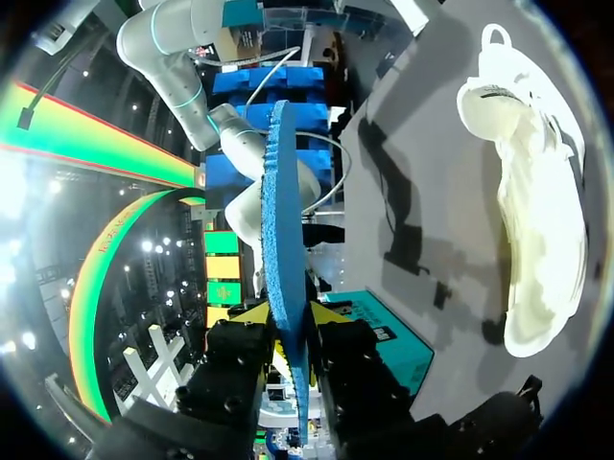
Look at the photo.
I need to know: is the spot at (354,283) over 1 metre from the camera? Nope
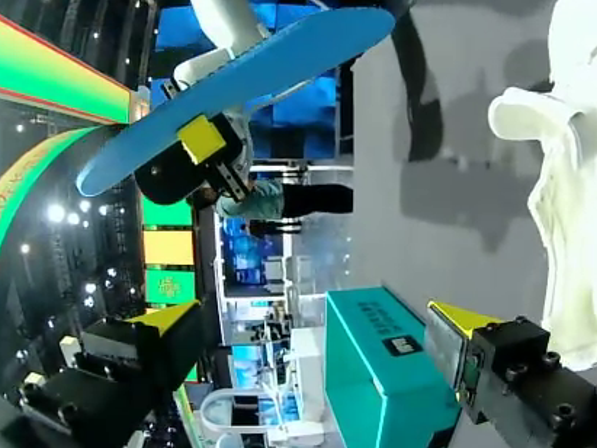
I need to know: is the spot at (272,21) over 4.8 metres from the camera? Nope
